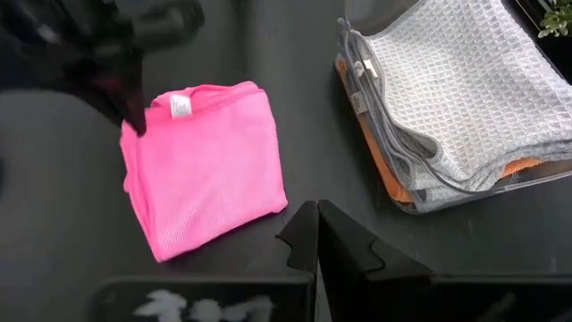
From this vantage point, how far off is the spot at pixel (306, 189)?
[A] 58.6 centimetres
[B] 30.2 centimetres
[B] 30.2 centimetres
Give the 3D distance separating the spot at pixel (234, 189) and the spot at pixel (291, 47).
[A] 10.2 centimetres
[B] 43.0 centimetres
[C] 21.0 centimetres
[C] 21.0 centimetres
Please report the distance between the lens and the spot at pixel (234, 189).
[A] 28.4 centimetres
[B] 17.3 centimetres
[A] 28.4 centimetres
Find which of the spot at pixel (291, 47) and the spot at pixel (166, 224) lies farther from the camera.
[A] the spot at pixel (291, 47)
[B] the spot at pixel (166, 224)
[A] the spot at pixel (291, 47)
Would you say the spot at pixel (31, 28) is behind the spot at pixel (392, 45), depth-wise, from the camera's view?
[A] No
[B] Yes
[A] No
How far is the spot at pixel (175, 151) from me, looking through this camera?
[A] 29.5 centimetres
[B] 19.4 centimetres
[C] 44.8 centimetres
[A] 29.5 centimetres
